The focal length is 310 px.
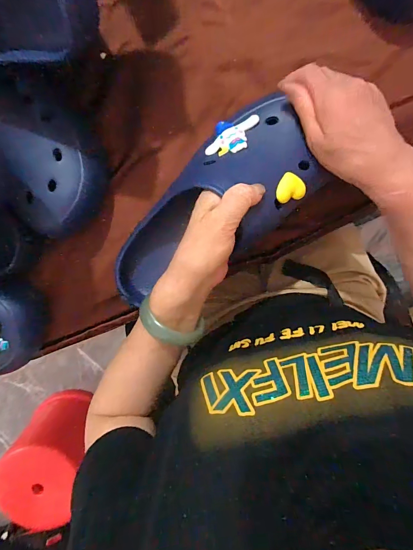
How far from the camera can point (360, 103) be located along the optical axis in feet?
0.864

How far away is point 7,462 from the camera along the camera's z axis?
2.666 feet

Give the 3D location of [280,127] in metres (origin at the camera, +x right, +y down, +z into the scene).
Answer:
(0.071, -0.140, 0.298)

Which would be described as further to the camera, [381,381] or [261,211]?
[261,211]

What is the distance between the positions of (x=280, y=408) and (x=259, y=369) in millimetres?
42

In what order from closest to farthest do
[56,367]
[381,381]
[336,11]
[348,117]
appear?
[381,381] < [348,117] < [336,11] < [56,367]

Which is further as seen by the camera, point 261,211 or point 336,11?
point 336,11

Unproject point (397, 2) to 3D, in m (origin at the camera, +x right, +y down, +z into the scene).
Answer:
(0.196, -0.280, 0.321)

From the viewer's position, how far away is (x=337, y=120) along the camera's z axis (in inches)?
10.48

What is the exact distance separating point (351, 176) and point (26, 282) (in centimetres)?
35.4

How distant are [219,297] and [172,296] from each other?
0.715 ft

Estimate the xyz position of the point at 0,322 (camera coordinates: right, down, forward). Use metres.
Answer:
(-0.223, 0.051, 0.340)

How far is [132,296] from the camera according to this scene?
351 mm

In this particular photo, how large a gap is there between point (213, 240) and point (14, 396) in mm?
1135

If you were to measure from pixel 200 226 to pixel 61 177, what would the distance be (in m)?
0.169

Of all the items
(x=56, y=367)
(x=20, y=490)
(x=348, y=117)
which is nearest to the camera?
(x=348, y=117)

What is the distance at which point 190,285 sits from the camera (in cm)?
26.9

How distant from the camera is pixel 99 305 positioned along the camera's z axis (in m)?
0.407

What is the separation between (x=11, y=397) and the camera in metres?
1.066

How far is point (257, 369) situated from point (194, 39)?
1.147 feet

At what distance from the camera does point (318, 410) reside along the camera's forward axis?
0.235m

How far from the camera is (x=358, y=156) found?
0.267m

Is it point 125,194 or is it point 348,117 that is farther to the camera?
point 125,194
